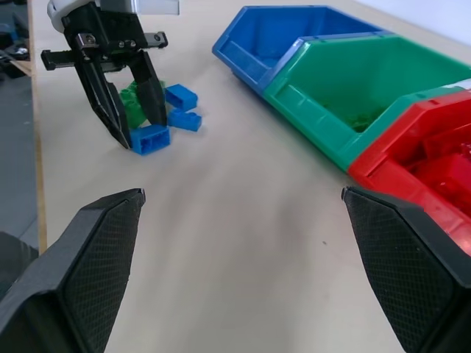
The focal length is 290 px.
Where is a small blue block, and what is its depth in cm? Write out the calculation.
Location: (151, 139)
Edges: (132, 143), (169, 135)
Apparent size = √((169 - 132)² + (143 - 135)²) = 38 px
Real size ≈ 3.2 cm
Distance = focal length · real size / apparent size = 290 · 3.2 / 38 = 24.4 cm
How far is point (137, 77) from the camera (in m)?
0.263
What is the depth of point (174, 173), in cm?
22.9
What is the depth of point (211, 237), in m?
0.190
